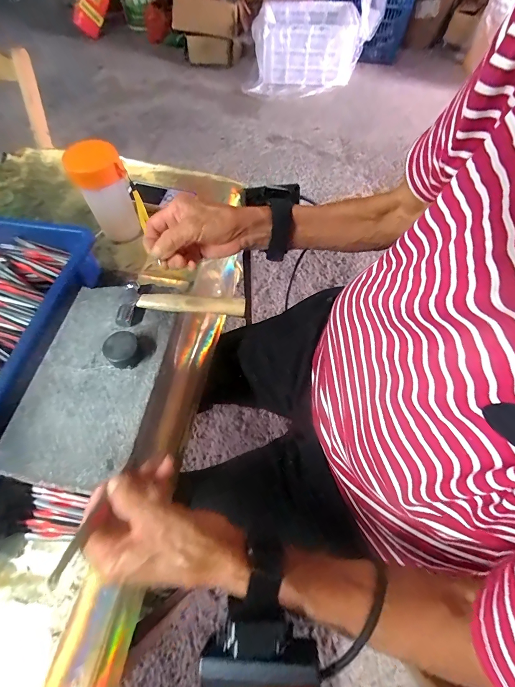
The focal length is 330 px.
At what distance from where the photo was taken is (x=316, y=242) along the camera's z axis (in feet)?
1.240

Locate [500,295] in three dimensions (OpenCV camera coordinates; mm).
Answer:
(121, -24, 163)

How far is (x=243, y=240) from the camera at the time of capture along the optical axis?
35.2 centimetres

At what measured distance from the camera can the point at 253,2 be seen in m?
1.698

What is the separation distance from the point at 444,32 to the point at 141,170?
7.908ft

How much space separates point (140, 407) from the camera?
34.3 centimetres

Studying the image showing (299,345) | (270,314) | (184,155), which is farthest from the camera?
(184,155)

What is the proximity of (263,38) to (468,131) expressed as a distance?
80.82 inches

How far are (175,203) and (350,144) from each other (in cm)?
162.4

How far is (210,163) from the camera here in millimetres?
1582

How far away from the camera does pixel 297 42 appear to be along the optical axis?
170.0 cm

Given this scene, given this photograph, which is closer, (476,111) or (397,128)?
(476,111)

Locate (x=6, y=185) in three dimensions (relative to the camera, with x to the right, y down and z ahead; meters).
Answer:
(-0.462, -0.290, 0.597)

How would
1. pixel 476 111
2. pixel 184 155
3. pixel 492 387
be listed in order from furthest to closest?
1. pixel 184 155
2. pixel 476 111
3. pixel 492 387

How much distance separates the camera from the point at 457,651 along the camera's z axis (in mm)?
194

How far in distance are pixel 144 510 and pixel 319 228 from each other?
0.320 metres

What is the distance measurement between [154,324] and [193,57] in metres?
2.384

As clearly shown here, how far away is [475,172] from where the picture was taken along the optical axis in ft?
0.633

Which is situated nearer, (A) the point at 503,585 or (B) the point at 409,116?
(A) the point at 503,585

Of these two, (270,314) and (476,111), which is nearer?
(476,111)

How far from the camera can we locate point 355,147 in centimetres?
159.6

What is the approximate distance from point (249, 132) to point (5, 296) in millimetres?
1724

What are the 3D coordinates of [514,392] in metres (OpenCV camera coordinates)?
(0.126, 0.024, 0.159)
